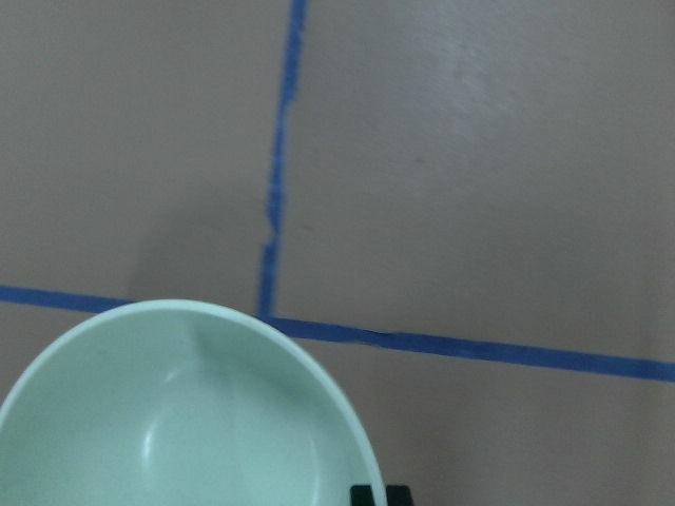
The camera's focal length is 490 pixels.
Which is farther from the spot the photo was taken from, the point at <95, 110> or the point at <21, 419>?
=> The point at <95, 110>
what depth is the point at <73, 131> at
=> 298 mm
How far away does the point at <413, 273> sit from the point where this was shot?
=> 263 mm
